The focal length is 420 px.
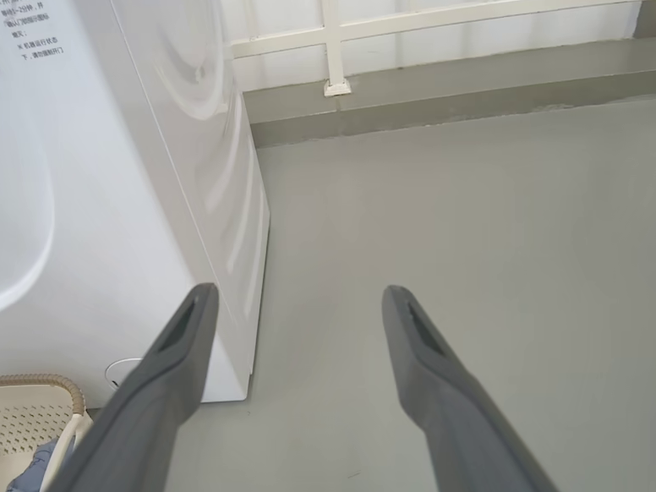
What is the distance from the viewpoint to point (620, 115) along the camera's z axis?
30.03 inches

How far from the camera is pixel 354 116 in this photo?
81.8 cm

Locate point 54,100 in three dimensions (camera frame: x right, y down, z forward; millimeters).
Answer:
(-159, -85, 224)

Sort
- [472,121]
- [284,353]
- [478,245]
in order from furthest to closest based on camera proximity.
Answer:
[472,121] > [478,245] > [284,353]

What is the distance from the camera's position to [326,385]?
0.474m

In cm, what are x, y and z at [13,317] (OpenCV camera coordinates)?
(-29.0, 6.7, 35.7)

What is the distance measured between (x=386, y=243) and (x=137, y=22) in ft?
1.456

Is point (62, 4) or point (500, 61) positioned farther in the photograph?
point (500, 61)

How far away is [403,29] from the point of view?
82.9 cm

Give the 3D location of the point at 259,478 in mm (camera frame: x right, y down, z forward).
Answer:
(-67, 231, 416)

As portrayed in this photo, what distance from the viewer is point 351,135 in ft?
2.717

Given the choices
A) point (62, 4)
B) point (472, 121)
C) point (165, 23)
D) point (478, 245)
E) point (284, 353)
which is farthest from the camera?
point (472, 121)

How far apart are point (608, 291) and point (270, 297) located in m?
0.411

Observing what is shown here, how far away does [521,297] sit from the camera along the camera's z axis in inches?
20.72

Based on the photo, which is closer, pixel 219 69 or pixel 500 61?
pixel 219 69

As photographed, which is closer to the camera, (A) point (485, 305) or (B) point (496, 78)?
(A) point (485, 305)

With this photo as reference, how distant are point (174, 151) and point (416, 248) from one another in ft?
1.284

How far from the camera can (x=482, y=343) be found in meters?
0.490

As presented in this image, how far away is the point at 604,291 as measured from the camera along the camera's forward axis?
51.8 cm

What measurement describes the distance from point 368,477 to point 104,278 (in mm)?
303

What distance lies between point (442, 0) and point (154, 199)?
2.587ft

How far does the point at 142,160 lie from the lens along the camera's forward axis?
0.255m

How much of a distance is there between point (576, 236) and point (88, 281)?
0.586m
